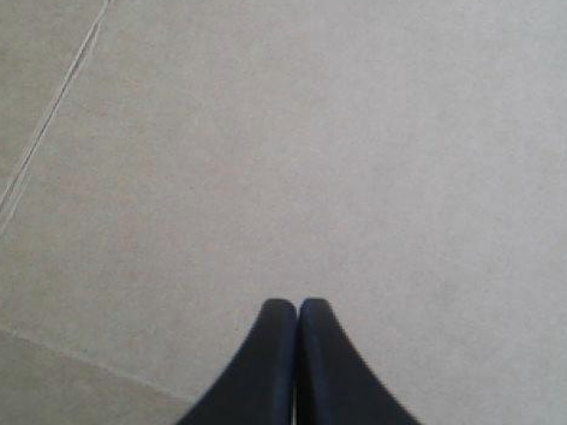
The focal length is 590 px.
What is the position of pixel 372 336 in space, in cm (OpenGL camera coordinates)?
(4.0, -5.5, -26.6)

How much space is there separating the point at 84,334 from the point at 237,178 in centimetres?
9.8

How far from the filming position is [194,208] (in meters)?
0.283

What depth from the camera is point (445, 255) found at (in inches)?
10.79

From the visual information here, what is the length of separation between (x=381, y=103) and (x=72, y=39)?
0.535 ft

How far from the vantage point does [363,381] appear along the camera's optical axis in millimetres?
88

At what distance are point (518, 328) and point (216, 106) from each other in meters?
0.175

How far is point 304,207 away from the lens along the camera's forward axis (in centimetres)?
28.2

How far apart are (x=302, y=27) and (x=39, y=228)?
0.164 meters

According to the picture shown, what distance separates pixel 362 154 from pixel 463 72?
6.8 centimetres

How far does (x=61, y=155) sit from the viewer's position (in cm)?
29.1

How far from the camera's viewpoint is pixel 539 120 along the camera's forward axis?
11.40 inches

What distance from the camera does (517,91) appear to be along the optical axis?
0.294 metres

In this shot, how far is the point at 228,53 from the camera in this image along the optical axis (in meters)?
0.303

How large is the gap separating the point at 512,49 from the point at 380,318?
0.153 meters

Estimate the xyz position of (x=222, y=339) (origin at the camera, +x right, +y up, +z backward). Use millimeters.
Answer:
(-27, -56, -267)

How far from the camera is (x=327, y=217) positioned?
0.918ft

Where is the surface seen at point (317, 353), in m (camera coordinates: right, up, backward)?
(0.005, -0.023, -0.096)
